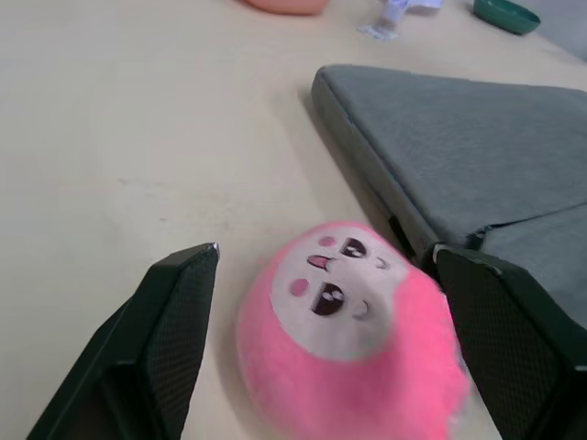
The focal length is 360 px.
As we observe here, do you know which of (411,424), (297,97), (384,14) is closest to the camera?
(411,424)

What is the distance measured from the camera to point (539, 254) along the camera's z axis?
0.18 meters

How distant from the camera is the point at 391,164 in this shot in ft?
0.72

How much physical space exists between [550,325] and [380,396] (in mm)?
64

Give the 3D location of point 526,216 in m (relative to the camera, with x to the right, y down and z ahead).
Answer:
(0.129, -0.001, 0.199)

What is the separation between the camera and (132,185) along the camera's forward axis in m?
0.20

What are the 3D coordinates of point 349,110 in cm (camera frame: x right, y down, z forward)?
(4.0, -7.8, 26.1)

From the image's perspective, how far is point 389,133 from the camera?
24.3 centimetres

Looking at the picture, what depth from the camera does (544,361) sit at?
60 mm

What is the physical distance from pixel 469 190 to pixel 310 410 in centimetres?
15.5

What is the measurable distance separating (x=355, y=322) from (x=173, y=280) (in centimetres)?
7.4

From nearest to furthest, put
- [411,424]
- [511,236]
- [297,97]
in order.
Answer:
[411,424], [511,236], [297,97]

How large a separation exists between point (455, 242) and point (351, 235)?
5.9 cm

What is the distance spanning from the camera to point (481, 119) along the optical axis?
0.921 ft

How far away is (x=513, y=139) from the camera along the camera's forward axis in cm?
26.5

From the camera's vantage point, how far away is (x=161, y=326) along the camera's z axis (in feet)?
0.21

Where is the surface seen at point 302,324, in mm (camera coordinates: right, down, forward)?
(3, 38, 129)

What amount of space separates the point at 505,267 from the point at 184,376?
2.81 inches

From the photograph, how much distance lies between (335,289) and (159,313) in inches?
3.25

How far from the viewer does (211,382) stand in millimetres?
133

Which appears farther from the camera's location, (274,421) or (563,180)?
(563,180)

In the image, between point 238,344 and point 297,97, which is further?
point 297,97

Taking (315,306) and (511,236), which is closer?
(315,306)
